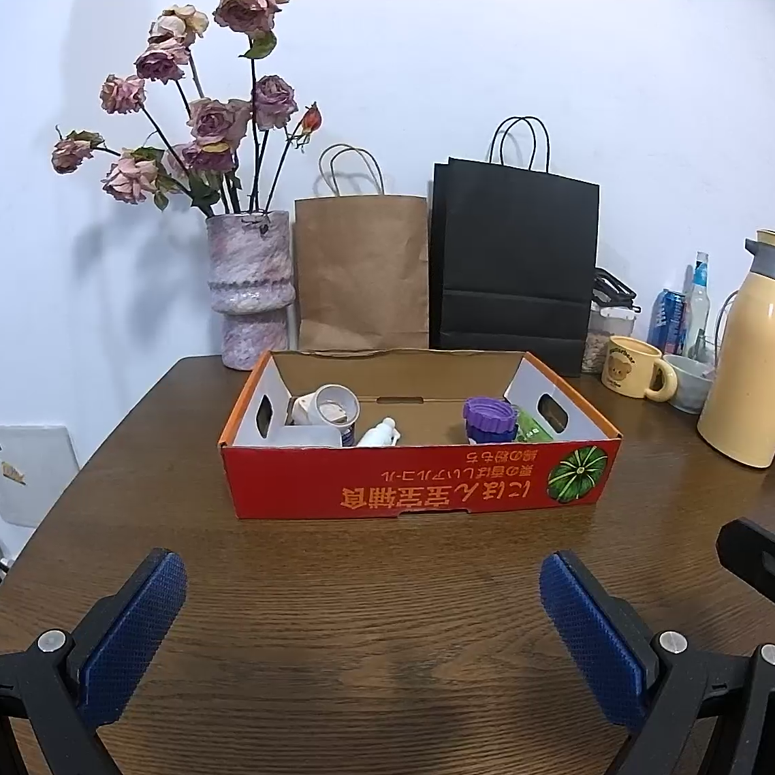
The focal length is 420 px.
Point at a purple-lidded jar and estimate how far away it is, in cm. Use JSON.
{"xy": [491, 419], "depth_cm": 37.9}
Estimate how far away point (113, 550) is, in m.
0.282
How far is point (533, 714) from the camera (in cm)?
17.7
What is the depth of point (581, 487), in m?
0.328
